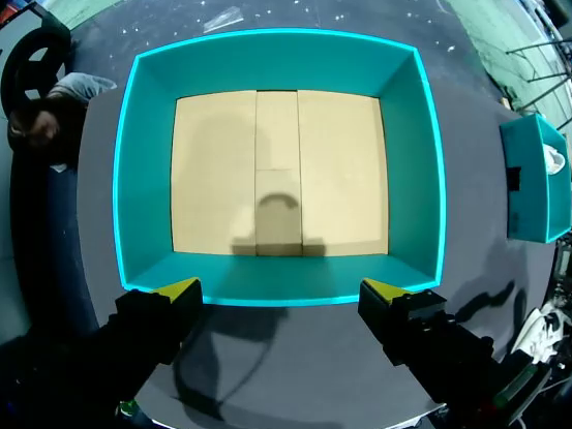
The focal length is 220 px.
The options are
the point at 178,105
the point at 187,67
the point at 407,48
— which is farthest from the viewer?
the point at 178,105

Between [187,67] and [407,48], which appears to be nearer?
[407,48]

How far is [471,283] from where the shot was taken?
0.346 m

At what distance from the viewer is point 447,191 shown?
33.3 centimetres

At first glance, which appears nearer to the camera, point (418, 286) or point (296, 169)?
point (418, 286)

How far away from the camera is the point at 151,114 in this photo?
0.800 feet

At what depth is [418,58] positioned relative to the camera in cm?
18.6

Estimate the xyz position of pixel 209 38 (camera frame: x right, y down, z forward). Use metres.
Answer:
(-0.092, -0.204, 0.183)

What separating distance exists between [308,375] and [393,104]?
511mm

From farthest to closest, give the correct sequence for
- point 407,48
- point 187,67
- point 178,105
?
point 178,105
point 187,67
point 407,48

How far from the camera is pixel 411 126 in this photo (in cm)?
23.9

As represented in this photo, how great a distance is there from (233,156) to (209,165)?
4.1cm

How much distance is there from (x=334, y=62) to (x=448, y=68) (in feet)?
1.130

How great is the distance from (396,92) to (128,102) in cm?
36.4

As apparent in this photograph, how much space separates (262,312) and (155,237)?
208 mm

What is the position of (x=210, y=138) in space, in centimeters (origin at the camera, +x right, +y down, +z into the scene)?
(-12.0, -12.0, 31.7)

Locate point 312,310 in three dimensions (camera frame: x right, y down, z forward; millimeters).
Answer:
(44, 162, 341)

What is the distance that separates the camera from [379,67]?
23.6 cm

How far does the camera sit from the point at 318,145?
1.054 ft

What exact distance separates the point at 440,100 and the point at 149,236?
57.1cm

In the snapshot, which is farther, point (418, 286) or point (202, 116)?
point (202, 116)

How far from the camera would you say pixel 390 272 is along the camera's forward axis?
246 millimetres

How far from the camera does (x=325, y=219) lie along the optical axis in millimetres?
328
